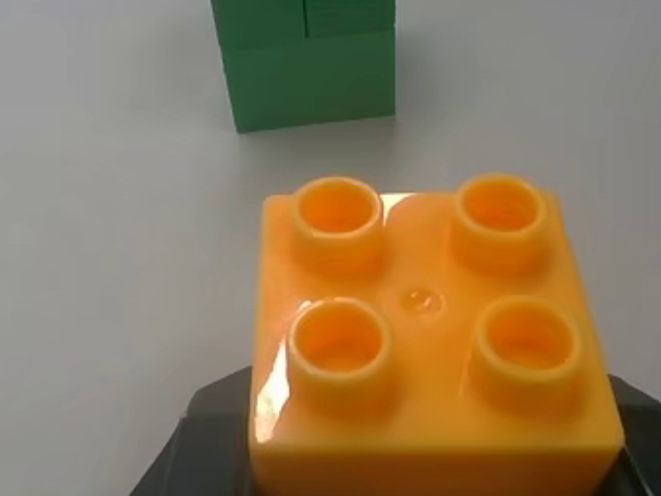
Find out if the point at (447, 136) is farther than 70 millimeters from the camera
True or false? True
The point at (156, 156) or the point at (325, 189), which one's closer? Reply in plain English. The point at (325, 189) is in front.
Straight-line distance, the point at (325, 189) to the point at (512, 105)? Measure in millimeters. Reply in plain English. They're about 83 millimeters apart.
